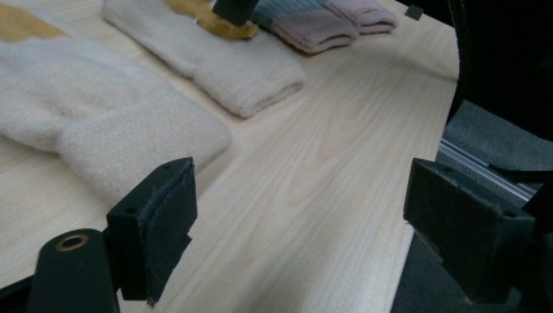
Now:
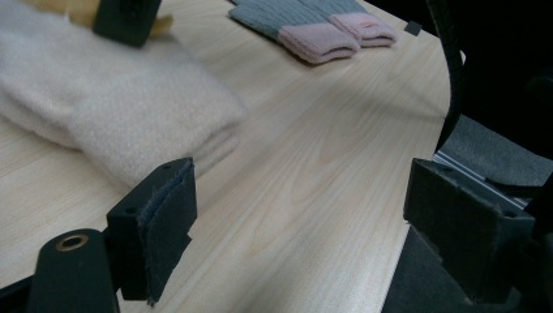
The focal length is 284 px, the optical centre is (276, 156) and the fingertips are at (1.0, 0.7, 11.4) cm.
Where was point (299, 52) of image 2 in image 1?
[294, 42]
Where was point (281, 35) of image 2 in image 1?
[274, 24]
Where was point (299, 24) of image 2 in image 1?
[294, 11]
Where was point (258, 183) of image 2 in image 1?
[253, 184]
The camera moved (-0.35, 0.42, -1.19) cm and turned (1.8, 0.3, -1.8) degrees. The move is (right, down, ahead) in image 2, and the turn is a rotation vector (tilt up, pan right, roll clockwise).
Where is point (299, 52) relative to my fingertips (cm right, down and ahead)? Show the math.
In image 1: (294, 42)
Lens distortion: small
Corrected for the turn = (294, 42) rotated by (-1.8, -0.3, 1.8) degrees = (296, 53)
Shift in x = 296 − 299 = -3 px, too small to triangulate
Depth by eye ≈ 26.7 cm
Right of the camera = (x − centre x) × depth / focal length = (299 − 276) × 26.7 / 284 = 2.2 cm
Down from the camera = (y − centre y) × depth / focal length = (52 − 156) × 26.7 / 284 = -9.8 cm
Offset = (right, down, depth) − fingertips = (2.2, -9.8, 26.7) − (1.0, 0.7, 11.4) = (1.2, -10.5, 15.3) cm
Would closing now pinch that exact spot? no
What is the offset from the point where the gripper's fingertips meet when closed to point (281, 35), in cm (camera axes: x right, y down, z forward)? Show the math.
In image 1: (274, 24)
Lens distortion: small
Corrected for the turn = (274, 24) rotated by (-1.8, -0.3, 1.8) degrees = (277, 35)
Shift in x = 277 − 281 = -4 px, too small to triangulate
Depth by eye ≈ 27.4 cm
Right of the camera = (x − centre x) × depth / focal length = (281 − 276) × 27.4 / 284 = 0.5 cm
Down from the camera = (y − centre y) × depth / focal length = (35 − 156) × 27.4 / 284 = -11.7 cm
Offset = (right, down, depth) − fingertips = (0.5, -11.7, 27.4) − (1.0, 0.7, 11.4) = (-0.5, -12.4, 16.0) cm
Would closing now pinch that exact spot? no
